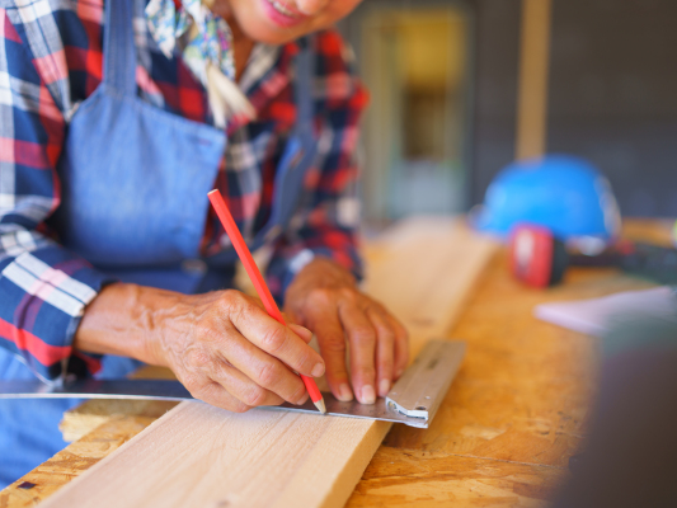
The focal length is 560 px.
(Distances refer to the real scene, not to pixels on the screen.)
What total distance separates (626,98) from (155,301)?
4554 mm

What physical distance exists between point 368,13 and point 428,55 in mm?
2467

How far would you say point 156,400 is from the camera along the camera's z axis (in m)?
0.66

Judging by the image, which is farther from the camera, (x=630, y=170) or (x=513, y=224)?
(x=630, y=170)

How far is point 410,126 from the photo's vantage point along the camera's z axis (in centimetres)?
777

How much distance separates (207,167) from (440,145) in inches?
273

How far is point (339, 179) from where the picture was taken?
1.21 meters

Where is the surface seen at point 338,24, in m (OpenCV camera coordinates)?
(0.00, -2.20, 5.37)

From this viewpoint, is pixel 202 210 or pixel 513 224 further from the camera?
pixel 513 224

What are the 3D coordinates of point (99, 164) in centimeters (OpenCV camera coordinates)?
(-33, -12, 77)

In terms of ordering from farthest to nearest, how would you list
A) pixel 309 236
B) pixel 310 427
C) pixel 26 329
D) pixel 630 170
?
pixel 630 170 → pixel 309 236 → pixel 26 329 → pixel 310 427

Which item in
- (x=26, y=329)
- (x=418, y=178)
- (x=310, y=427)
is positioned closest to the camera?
(x=310, y=427)

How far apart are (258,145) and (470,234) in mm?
1023

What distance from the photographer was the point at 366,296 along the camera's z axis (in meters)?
0.76

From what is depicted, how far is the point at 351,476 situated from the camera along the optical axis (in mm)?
472

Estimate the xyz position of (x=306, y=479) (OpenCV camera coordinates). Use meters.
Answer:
(-0.02, 0.18, 0.44)

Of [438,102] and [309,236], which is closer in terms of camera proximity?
[309,236]

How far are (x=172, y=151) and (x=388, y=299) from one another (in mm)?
487

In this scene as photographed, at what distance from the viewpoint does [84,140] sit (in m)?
0.75

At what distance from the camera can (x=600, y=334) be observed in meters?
0.85

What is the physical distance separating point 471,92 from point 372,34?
1.56 m

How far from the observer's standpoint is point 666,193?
4.38 m

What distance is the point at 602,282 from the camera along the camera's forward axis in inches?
45.9
